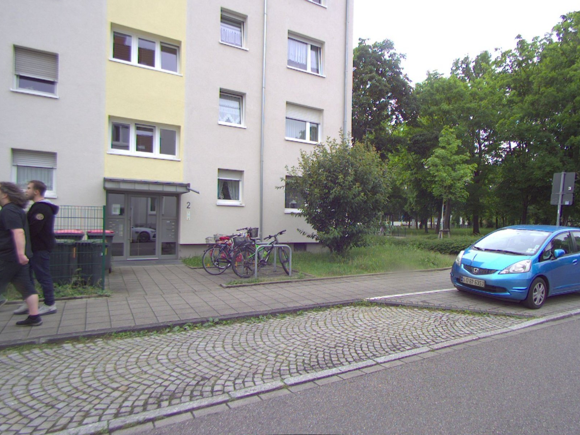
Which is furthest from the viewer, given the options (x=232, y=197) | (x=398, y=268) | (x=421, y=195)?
(x=421, y=195)

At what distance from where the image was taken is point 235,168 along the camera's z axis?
1326cm

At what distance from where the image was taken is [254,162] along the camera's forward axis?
13.4 meters

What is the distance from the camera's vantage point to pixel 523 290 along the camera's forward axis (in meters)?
6.43

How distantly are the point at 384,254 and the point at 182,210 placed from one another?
6.76 metres

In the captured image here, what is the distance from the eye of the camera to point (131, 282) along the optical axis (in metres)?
7.79

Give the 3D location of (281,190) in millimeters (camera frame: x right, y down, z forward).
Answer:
(-305, -990, 13932)

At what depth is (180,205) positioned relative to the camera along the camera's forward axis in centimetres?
1216

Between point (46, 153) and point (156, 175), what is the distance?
2.94m

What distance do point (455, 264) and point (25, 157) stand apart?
11.6 metres

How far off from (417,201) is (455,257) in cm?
3064

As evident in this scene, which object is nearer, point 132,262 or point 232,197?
point 132,262

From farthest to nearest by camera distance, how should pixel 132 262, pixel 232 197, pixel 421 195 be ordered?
pixel 421 195, pixel 232 197, pixel 132 262

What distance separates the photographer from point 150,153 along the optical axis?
12.0 metres

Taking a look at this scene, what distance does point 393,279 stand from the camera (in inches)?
337

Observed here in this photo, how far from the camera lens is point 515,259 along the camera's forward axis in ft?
21.6

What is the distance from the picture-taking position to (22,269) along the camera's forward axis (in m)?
4.77

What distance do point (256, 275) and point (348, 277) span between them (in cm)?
225

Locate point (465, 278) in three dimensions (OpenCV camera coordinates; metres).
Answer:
(3.53, 1.17, 6.99)

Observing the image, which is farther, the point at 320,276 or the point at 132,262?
the point at 132,262

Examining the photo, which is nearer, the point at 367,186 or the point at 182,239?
the point at 367,186

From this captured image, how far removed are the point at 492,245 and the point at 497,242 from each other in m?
0.19

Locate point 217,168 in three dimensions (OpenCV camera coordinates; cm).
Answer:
(-260, -168, 1296)
